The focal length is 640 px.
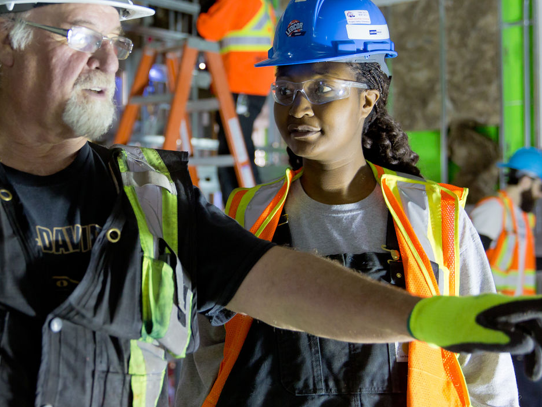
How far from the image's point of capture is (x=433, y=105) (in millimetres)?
7904

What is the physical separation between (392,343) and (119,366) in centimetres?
76

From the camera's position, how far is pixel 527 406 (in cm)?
393

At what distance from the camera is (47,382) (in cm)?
128

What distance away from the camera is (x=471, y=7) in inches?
304

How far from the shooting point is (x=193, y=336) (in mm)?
1514

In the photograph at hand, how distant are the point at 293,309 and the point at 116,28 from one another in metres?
0.83

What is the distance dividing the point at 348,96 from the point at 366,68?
13 centimetres

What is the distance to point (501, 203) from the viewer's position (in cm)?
479

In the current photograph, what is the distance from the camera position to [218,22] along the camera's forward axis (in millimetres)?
4612

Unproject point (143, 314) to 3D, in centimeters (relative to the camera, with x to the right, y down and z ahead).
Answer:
(-28, 24, 140)

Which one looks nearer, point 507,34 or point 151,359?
point 151,359

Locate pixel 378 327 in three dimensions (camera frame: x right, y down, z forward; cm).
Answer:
(21, 25, 127)

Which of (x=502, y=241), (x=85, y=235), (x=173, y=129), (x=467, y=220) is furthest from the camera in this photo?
(x=502, y=241)

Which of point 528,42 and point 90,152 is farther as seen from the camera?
point 528,42

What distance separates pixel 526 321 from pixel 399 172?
0.99 metres

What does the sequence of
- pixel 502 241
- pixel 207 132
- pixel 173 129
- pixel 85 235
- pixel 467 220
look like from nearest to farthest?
pixel 85 235
pixel 467 220
pixel 173 129
pixel 502 241
pixel 207 132

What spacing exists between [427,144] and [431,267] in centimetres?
664

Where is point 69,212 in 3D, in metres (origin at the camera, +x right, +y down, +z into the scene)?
(-0.46, 0.02, 1.44)

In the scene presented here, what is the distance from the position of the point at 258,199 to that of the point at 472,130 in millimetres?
6271

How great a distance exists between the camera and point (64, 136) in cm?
148

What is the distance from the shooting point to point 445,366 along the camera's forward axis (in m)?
1.73

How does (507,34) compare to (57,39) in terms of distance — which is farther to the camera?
(507,34)
